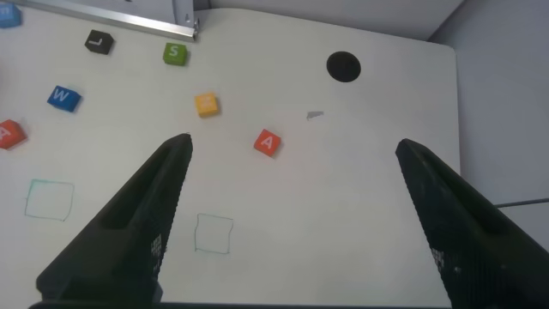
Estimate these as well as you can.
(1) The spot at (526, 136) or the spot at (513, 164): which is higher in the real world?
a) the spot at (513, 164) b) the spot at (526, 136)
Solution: b
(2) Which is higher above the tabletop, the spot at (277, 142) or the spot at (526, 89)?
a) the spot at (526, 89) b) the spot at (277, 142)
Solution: a
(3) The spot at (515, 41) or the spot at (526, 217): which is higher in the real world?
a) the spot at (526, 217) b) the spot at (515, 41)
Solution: b
